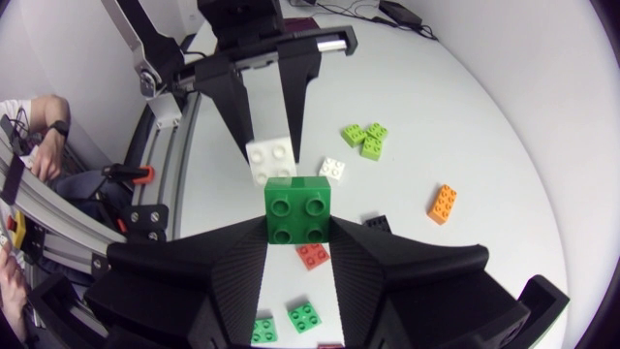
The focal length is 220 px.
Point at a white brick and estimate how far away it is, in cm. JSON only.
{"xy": [269, 161], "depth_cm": 14.6}
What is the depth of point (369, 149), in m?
0.349
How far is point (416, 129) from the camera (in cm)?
40.6
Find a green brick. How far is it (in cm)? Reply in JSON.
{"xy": [297, 209], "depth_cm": 11.0}
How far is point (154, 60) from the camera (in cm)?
26.2
